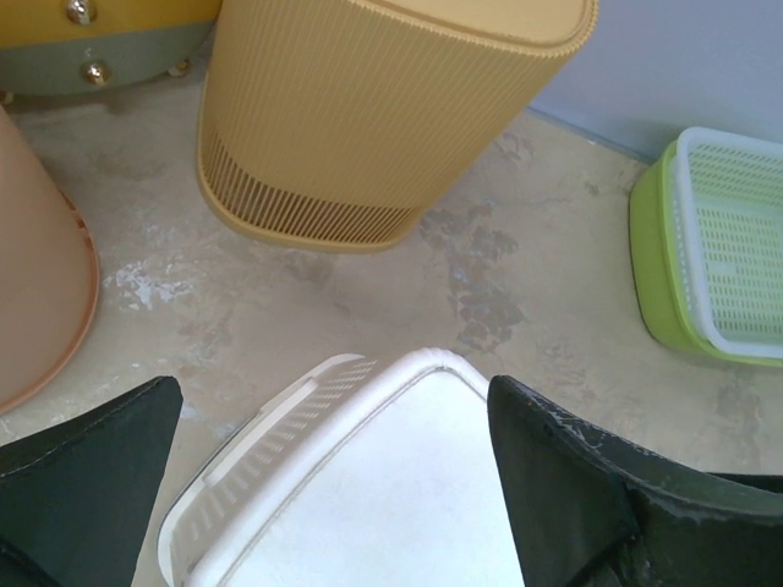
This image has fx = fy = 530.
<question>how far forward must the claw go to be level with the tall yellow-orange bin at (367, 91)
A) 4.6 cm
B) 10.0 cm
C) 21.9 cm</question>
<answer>C</answer>
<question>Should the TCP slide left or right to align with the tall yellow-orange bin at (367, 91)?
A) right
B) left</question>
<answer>A</answer>
